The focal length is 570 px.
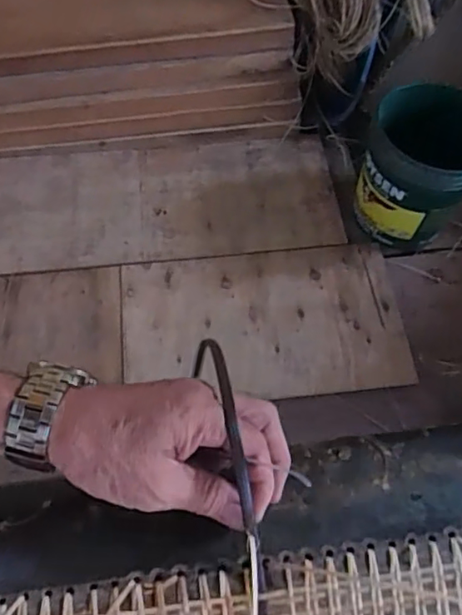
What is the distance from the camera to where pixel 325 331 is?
1358 mm

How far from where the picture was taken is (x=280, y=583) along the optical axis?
1.108ft

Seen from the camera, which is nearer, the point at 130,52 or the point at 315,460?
the point at 315,460

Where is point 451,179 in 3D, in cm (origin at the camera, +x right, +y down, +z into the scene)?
(48.3, -28.1, 123.5)

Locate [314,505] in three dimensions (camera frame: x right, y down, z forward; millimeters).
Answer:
(52, 122, 358)

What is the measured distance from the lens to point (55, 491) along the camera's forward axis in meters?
0.382

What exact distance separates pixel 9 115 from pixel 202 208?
0.577m

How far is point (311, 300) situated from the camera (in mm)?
1382

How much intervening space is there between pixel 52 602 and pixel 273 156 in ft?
4.688

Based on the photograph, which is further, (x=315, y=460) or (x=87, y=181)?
(x=87, y=181)

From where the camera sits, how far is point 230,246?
1.495 m

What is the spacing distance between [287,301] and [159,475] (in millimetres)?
1087

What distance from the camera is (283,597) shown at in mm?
337

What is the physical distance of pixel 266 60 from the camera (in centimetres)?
151.0

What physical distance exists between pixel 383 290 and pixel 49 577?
4.006 ft

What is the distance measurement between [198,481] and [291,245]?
1.205 meters

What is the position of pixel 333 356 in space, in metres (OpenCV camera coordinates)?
(0.238, 0.114, 1.331)

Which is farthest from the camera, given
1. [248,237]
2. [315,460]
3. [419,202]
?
[248,237]

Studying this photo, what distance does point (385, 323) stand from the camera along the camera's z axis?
1360mm

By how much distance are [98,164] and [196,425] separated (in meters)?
1.405

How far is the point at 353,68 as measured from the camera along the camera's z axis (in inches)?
58.28

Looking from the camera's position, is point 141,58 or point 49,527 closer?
point 49,527

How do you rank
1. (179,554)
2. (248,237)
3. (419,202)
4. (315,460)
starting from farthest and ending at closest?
(248,237), (419,202), (315,460), (179,554)
